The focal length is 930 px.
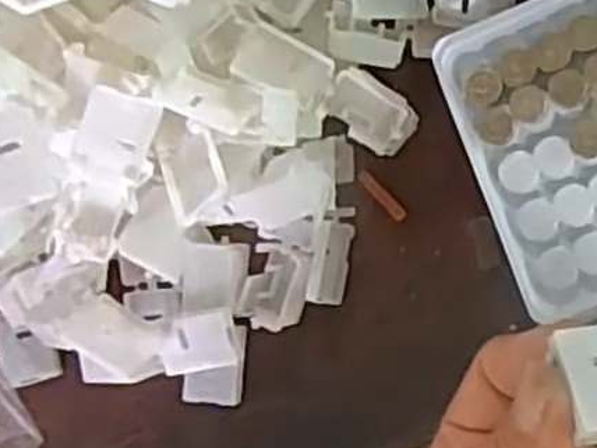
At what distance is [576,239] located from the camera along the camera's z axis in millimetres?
271

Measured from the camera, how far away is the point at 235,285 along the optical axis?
0.327 meters

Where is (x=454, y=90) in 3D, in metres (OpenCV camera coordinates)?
(0.048, -0.042, 0.288)

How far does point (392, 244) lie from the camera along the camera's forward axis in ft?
1.061

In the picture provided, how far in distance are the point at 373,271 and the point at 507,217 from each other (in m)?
0.063

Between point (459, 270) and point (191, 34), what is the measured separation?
0.372 feet

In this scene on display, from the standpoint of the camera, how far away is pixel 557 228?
10.71 inches

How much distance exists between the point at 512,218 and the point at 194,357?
12.0 cm

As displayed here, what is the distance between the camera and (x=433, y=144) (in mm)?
316

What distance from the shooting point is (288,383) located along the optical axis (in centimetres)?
33.4

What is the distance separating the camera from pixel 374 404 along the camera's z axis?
0.319 m

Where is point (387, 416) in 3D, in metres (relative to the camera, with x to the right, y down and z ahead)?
(0.031, 0.064, 0.317)

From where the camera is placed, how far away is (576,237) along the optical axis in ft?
0.889

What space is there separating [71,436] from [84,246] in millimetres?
86

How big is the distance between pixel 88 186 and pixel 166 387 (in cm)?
7.8

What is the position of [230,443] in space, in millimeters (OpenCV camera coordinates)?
(-20, 74, 338)

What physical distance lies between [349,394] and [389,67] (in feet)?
0.365

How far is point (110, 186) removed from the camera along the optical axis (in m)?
0.307
